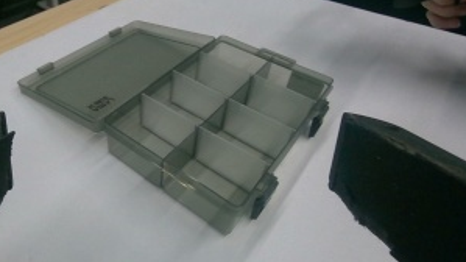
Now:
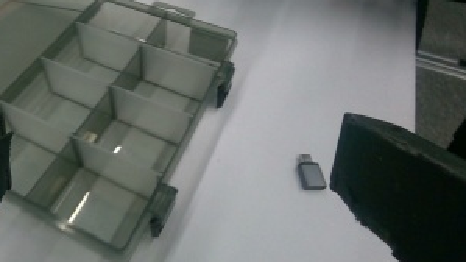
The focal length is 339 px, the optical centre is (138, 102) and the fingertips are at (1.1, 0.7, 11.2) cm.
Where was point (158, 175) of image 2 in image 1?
[266, 164]
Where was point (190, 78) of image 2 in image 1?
[289, 109]
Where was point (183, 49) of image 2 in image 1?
[283, 86]
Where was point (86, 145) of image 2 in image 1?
[207, 135]
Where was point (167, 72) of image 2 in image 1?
[269, 102]
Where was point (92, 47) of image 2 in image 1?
[207, 73]
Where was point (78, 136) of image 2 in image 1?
[203, 127]
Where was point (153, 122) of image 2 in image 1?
[255, 135]
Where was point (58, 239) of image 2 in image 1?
[172, 205]
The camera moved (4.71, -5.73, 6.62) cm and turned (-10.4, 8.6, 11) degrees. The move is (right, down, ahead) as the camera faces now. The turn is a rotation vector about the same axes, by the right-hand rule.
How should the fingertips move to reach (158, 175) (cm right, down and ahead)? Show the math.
In image 1: (266, 164)
Lens distortion: small
Corrected for the turn = (266, 164) rotated by (10.4, -8.6, -11) degrees = (213, 81)
Disparity in y = 81 - 175 = -94 px
Pixels from centre = 81 - 102 = -21 px
Depth = (focal length * move down - pixels from centre * move ahead) / disparity = (339 * (-5.73) - (-21) * 6.62) / (-94) = (-1942.47 - (-139.02)) / (-94) = -1803.45 / (-94) = 19.2 cm
Right of the camera = (x - centre x) * depth / focal length = (158 - 138) * 19.2 / 339 = 1.1 cm
Down from the camera = (y - centre y) * depth / focal length = (175 - 102) * 19.2 / 339 = 4.1 cm
Offset = (right, down, depth) - fingertips = (1.1, 4.1, 19.2) - (1.1, 0.7, 11.2) = (0.0, 3.4, 8.0) cm
Between the fingers? no
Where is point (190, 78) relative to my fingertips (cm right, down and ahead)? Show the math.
In image 1: (289, 109)
Lens distortion: small
Corrected for the turn = (289, 109) rotated by (10.4, -8.6, -11) degrees = (227, 25)
Disparity in y = 25 - 78 = -53 px
Pixels from centre = 25 - 102 = -77 px
Depth = (focal length * move down - pixels from centre * move ahead) / disparity = (339 * (-5.73) - (-77) * 6.62) / (-53) = (-1942.47 - (-509.74)) / (-53) = -1432.73 / (-53) = 27.0 cm
Right of the camera = (x - centre x) * depth / focal length = (190 - 138) * 27.0 / 339 = 4.1 cm
Down from the camera = (y - centre y) * depth / focal length = (78 - 102) * 27.0 / 339 = -1.9 cm
Offset = (right, down, depth) - fingertips = (4.1, -1.9, 27.0) - (1.1, 0.7, 11.2) = (3.0, -2.6, 15.8) cm
Between the fingers? no
